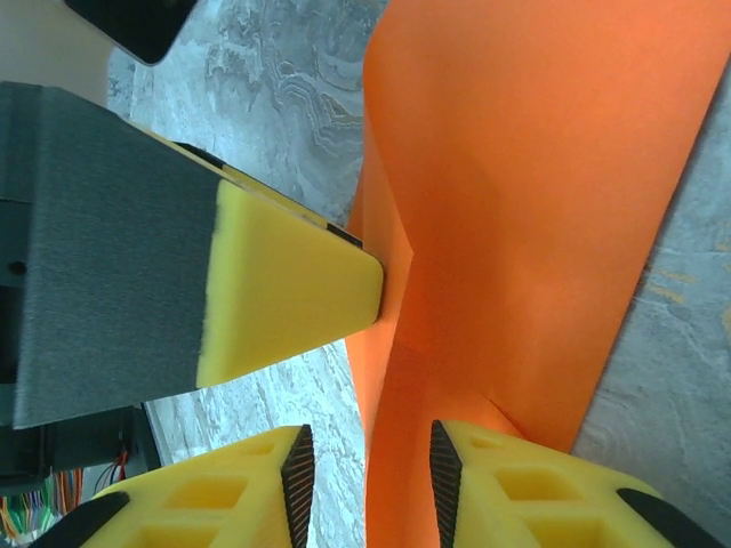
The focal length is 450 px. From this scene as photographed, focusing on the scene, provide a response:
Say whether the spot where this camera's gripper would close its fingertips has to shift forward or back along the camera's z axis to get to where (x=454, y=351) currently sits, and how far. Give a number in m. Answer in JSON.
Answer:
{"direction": "forward", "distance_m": 0.020}

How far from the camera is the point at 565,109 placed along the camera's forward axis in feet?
0.304

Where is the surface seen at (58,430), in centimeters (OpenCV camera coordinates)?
(-26.5, 13.4, 37.9)

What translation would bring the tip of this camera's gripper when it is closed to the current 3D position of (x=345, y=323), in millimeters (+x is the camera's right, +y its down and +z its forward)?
(-6, -25, 2)

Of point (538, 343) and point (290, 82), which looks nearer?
point (538, 343)

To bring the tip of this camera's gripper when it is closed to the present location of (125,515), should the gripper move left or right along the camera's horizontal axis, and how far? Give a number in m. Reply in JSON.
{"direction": "left", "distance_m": 0.033}

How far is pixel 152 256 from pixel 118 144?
0.062 ft

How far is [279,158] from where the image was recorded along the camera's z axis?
20.3 cm

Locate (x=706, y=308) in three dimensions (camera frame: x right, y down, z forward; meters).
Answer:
(0.056, 0.006, 0.072)

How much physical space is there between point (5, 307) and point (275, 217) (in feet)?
0.197

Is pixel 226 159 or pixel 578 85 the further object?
pixel 226 159

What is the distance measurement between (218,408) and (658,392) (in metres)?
0.227

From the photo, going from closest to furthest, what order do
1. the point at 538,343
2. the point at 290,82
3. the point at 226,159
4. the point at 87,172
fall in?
the point at 87,172
the point at 538,343
the point at 290,82
the point at 226,159

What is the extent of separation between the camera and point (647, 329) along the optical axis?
0.079 m

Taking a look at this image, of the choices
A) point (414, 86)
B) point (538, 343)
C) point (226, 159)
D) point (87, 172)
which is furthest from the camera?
point (226, 159)

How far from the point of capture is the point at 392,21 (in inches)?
5.29

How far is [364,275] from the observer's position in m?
0.096

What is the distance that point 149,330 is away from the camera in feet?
0.247

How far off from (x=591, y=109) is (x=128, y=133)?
0.282 ft

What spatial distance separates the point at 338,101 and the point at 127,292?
11.6 cm

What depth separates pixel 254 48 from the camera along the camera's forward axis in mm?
232

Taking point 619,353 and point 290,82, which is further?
point 290,82

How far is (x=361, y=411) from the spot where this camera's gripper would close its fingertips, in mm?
48

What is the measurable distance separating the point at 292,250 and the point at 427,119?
0.209ft

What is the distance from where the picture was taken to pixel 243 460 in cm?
7.4

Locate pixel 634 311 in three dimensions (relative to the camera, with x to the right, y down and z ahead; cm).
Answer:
(4.9, 0.7, 8.1)

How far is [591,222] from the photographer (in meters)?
0.087
